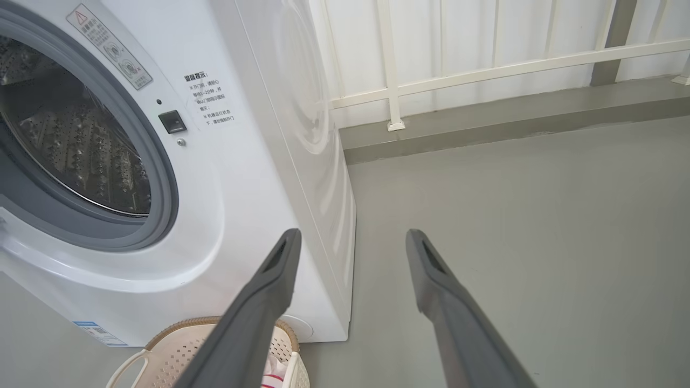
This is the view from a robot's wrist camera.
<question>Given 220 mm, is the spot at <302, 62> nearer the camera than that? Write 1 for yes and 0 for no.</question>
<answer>0</answer>
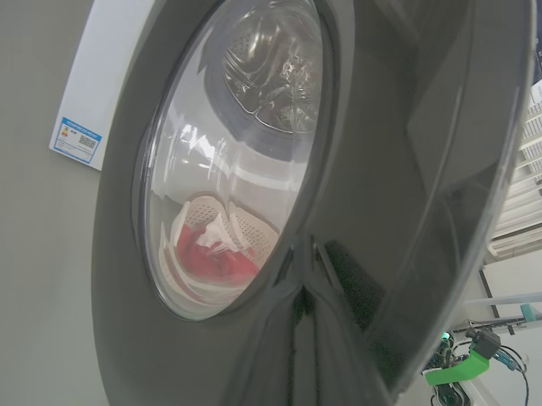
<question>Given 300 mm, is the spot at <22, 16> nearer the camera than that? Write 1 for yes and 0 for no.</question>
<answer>0</answer>
